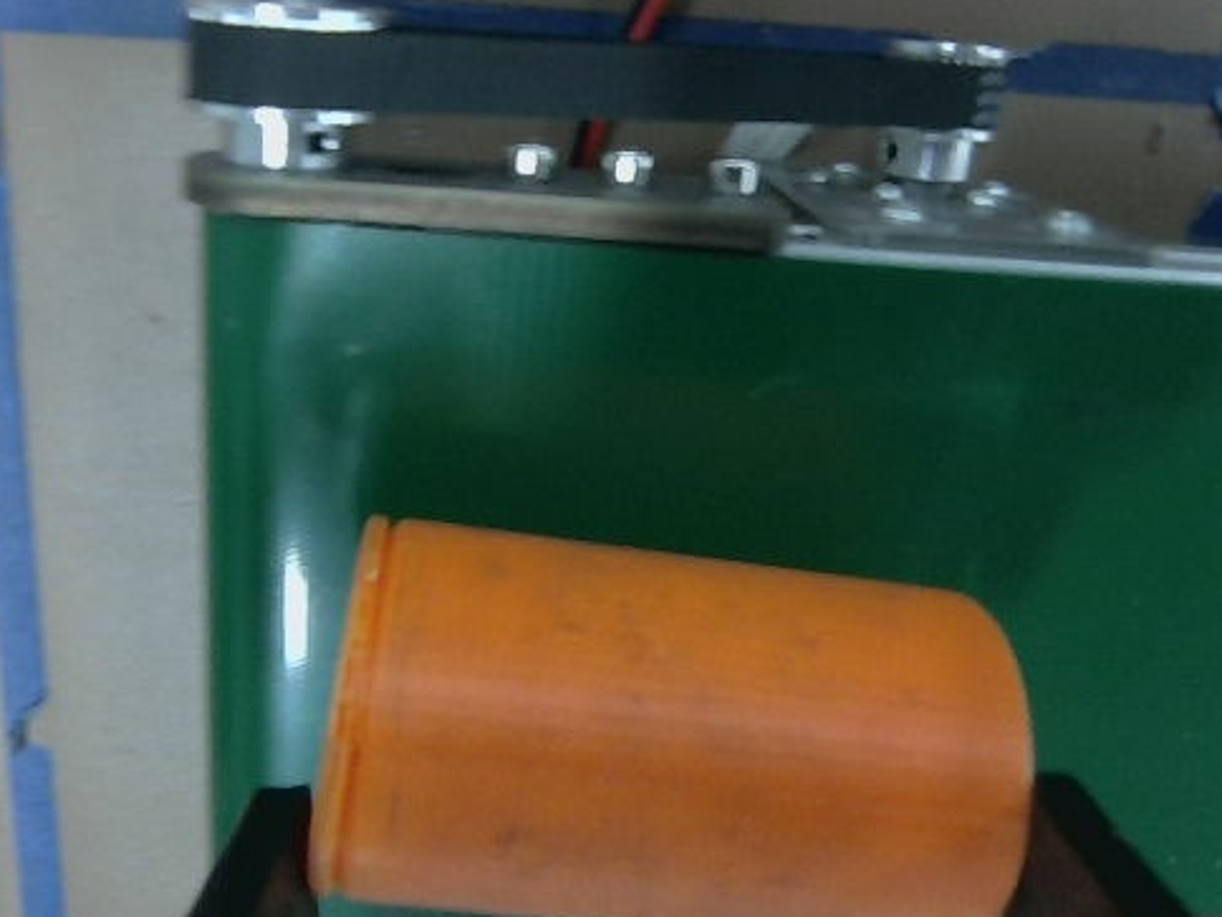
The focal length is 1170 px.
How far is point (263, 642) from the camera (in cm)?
17.8
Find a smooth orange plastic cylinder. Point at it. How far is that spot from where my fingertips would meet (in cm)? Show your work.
Where the fingertips would meet: pixel (650, 811), depth ≈ 16.0 cm
Smooth orange plastic cylinder: pixel (584, 733), depth ≈ 14.0 cm
Ahead = object depth - fingertip depth = 14.0 - 16.0 = -2.0 cm
Right of the fingertips ≈ -0.9 cm
Down from the fingertips ≈ -1.6 cm
Straight-line distance = √(ahead² + right² + down²) = √((-2.0)² + (-0.9)² + (-1.6)²) = 2.7 cm
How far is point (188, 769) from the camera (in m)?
0.27
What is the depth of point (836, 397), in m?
0.17
